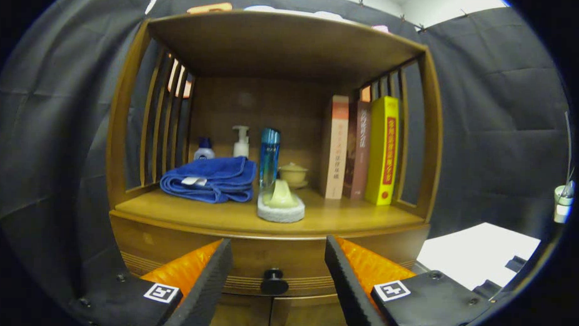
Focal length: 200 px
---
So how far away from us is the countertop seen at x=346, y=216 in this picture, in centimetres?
35.6 centimetres
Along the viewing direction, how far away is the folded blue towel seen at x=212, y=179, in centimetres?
38.3 centimetres
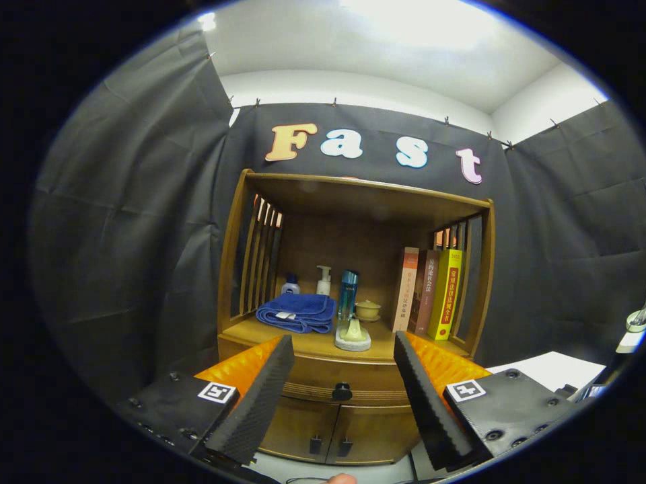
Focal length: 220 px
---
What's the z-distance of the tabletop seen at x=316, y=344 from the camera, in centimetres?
43.8 centimetres
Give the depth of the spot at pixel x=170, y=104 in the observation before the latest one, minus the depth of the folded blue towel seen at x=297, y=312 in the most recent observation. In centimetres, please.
-9.5 centimetres
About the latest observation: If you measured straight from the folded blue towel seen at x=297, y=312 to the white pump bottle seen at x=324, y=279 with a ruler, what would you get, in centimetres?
22.2 centimetres
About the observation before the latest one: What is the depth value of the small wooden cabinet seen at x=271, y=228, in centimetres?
28.7 centimetres
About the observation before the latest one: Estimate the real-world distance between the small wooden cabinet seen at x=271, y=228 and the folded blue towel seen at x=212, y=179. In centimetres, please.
17.5 centimetres
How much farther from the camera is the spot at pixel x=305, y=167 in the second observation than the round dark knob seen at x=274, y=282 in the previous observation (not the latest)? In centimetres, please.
89.1 centimetres
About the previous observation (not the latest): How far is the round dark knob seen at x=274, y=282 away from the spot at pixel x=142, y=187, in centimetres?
32.4 centimetres
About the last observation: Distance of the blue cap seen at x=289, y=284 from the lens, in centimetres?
73.6 centimetres
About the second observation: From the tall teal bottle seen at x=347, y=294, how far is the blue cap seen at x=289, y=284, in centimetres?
20.0 centimetres
